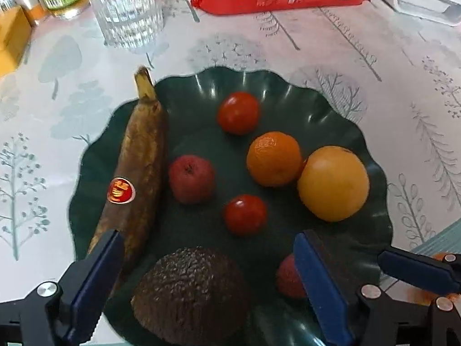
If the browned banana were pushed directly away from the centre of the photo, which way would it move in the image, left or right?

Left.

A sideways reach starts at the tangerine at (274, 158) and ends at the dark avocado. Which image direction is that, left or right?

Left.

Suppose the camera were aimed squarely at the tangerine at (274, 158). Which way, right or left, should it pan to center the dark avocado?

Left.

If you set aside whichever of the dark avocado and the browned banana is farther from the camera, is the browned banana what remains?

No.

Suppose a depth sensor read the tangerine at (274, 158) as exactly as far away as the dark avocado, and the reading for the dark avocado was accurate. Was the reading for the tangerine at (274, 158) too low or too high?

Too low.

From which side should air be blown at the browned banana to move it toward the photo's middle, right or left?

Left.

